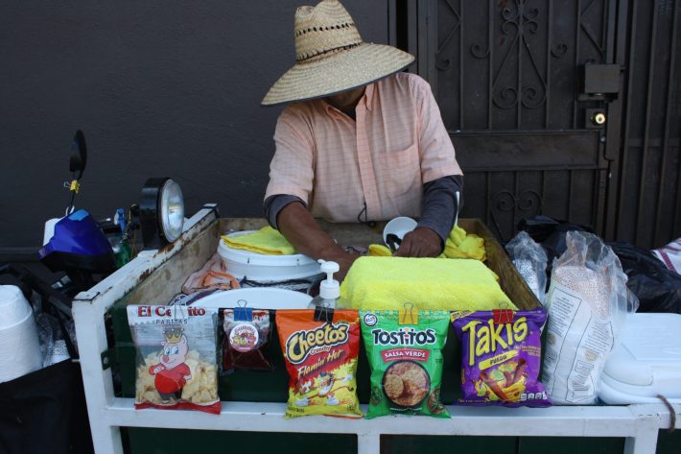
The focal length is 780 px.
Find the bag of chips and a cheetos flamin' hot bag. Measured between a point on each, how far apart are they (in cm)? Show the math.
Bag of chips: at (405, 361), depth ≈ 161.7 cm
Cheetos flamin' hot bag: at (320, 361), depth ≈ 164.5 cm
Difference across the image ≈ 17.5 cm
Depth difference = 164.5 - 161.7 = 2.8 cm
Straight-line distance = sqrt(difference across the image^2 + depth difference^2) = sqrt(17.5^2 + 2.8^2) = 17.7 cm
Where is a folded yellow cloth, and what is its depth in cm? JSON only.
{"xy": [421, 284], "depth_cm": 175.6}
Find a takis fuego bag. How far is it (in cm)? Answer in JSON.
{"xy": [501, 357], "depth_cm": 161.9}
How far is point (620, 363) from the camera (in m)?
1.709
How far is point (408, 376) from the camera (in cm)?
161.9
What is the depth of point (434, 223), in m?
2.237
